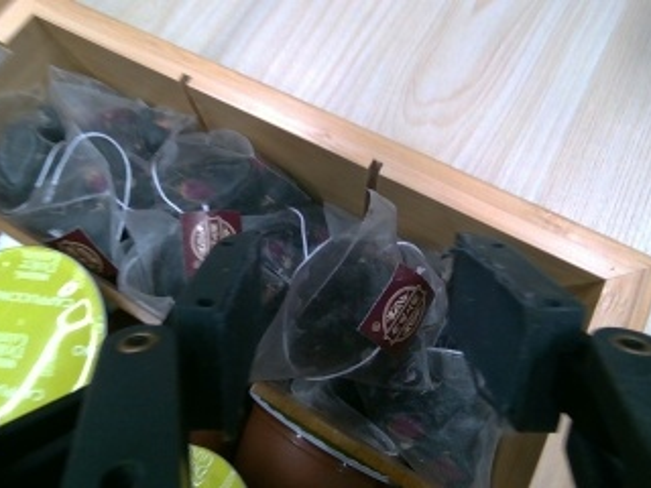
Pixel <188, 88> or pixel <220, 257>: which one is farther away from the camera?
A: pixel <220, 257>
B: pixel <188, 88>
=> B
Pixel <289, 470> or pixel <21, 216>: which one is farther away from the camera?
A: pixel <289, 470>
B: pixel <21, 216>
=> B
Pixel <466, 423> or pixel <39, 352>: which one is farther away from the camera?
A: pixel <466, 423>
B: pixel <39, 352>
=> A
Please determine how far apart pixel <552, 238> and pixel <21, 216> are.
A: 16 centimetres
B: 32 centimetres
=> A
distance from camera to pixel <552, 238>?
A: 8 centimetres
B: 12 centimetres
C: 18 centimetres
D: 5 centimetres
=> B
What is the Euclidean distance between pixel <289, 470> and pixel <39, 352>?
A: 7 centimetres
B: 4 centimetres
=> A
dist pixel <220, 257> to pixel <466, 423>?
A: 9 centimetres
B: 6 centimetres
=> A
